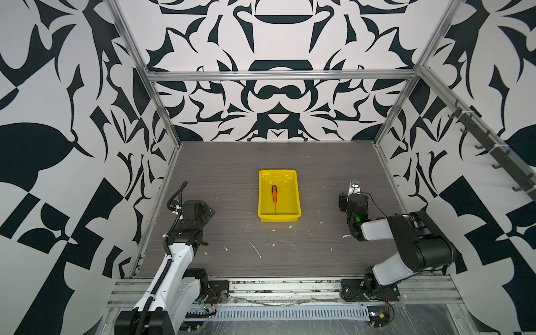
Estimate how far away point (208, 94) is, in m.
1.035
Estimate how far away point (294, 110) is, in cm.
112.6
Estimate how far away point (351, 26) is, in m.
0.818
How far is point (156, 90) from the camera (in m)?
1.012
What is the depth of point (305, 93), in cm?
104.9
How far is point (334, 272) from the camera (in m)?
0.798
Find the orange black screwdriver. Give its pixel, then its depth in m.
(274, 189), 1.001 m
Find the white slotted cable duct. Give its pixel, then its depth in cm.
(220, 313), 71.5 cm
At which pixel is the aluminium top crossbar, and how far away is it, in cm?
(255, 75), 96.9 cm
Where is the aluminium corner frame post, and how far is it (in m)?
(130, 38), 0.824 m
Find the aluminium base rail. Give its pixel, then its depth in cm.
(414, 290), 77.0 cm
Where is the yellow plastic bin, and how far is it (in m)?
(287, 210), 0.967 m
